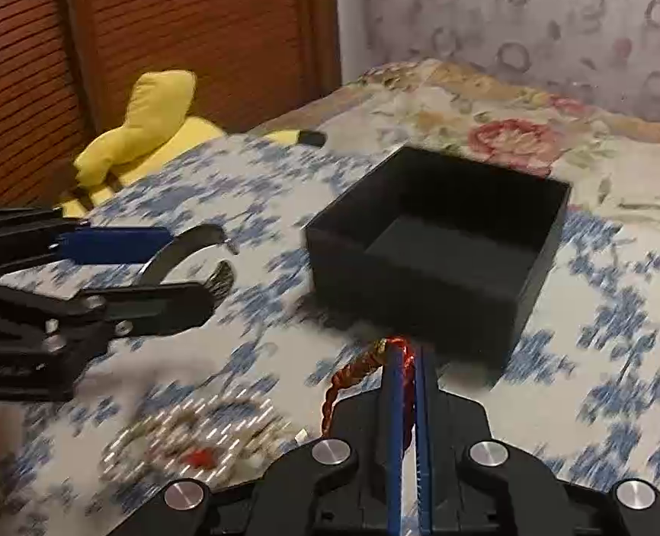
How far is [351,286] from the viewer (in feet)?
0.894

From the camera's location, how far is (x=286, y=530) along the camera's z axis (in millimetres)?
65

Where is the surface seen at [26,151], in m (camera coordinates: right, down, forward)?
(-0.611, -0.213, 0.767)

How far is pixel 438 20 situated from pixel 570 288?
6.732 feet

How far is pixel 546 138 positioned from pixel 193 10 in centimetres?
92.5

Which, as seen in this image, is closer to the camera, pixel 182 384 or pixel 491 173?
pixel 182 384

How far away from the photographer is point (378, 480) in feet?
0.258

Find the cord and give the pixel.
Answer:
(358, 371)

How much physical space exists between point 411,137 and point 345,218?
86.4cm

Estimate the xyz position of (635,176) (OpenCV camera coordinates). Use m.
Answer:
(0.691, -0.208, 0.894)

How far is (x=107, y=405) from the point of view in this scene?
25.5cm

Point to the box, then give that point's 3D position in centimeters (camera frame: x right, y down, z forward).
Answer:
(434,249), at (7.5, -1.3, 33.1)

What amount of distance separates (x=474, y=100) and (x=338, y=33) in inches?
48.25

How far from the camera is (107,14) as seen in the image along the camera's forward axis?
0.770 metres

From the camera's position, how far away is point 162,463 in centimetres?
22.2

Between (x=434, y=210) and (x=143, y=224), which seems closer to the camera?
(x=434, y=210)

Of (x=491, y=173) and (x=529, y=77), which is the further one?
(x=529, y=77)

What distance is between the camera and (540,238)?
0.305 m

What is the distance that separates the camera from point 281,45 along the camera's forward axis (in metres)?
1.228
